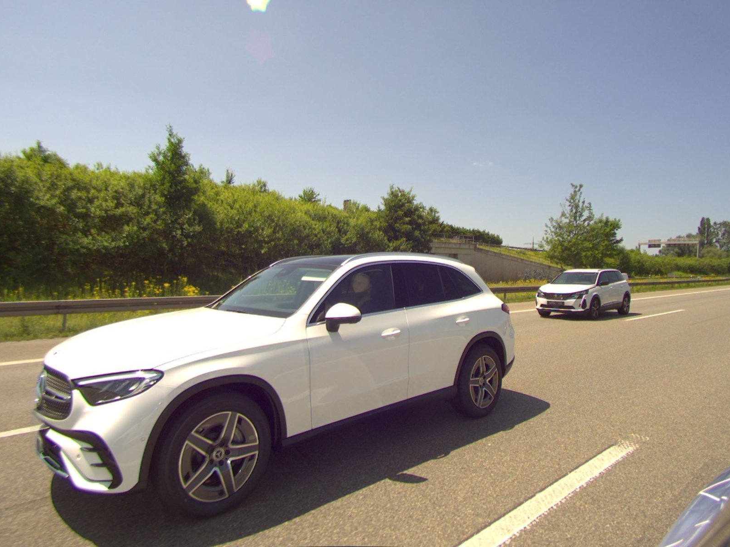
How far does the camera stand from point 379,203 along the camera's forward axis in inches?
1301

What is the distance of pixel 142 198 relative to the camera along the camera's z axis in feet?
67.4

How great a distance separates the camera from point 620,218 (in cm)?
5216

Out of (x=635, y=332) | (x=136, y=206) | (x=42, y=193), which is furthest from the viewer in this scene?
(x=136, y=206)

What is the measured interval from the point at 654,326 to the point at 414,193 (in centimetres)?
2226

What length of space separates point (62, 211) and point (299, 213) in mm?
12259

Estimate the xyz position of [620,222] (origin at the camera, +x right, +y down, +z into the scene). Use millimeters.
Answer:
(28802, -5611, 52164)

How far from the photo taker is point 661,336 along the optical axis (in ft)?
34.8

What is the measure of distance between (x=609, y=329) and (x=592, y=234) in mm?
39207

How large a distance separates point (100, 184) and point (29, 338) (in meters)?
12.6

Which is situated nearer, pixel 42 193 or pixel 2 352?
pixel 2 352

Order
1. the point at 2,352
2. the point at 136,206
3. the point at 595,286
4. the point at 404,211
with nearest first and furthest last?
the point at 2,352
the point at 595,286
the point at 136,206
the point at 404,211

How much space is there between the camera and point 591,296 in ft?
47.9

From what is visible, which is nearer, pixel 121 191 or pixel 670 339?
pixel 670 339

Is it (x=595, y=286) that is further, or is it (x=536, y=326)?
(x=595, y=286)

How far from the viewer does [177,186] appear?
21157mm

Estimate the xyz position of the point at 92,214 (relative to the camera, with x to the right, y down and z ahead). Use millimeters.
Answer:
(-11346, -2362, 18437)

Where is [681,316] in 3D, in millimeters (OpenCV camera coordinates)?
(10429, 1370, 15342)

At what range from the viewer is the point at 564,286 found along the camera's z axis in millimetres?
15159

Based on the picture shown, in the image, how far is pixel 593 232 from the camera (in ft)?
159

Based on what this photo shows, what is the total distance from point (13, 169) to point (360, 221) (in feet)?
57.0

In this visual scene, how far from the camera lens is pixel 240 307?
4488 mm

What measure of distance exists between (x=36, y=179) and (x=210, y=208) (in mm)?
7090
